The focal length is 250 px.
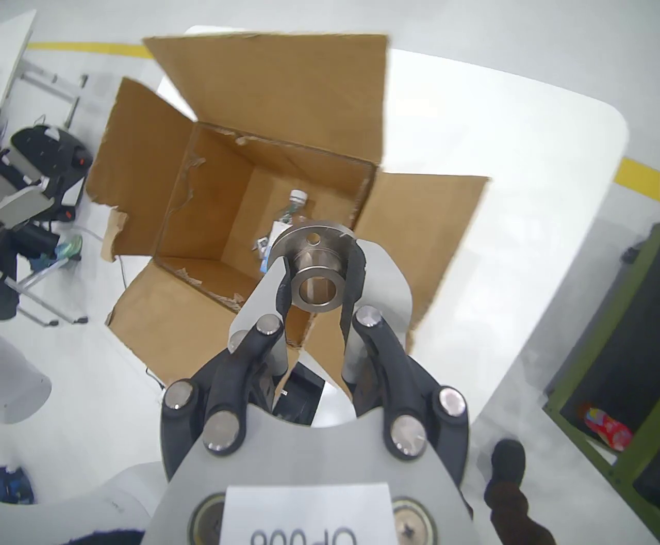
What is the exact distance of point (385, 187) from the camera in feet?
0.84

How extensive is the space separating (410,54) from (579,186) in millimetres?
345

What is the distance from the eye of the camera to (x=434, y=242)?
214mm

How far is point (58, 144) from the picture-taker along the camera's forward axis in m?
1.48

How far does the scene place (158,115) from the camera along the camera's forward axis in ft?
1.03

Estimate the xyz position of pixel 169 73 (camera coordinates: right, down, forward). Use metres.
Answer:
(-0.181, -0.234, 0.285)

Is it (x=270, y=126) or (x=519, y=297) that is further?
(x=519, y=297)

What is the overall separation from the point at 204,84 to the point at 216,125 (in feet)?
0.25

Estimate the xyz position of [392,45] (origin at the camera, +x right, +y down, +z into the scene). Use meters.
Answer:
(0.322, -0.957, 1.005)

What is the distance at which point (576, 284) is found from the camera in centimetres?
77.9

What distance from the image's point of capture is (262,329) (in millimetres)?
85

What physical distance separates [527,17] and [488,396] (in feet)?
4.50

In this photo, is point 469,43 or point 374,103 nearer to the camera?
point 374,103

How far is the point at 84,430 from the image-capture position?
1.61 m

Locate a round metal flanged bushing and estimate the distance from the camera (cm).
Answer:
(317,279), 13.4 cm

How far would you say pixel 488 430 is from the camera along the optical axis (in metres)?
0.85

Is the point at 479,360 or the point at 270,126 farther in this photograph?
the point at 479,360

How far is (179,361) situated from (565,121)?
64.2 centimetres
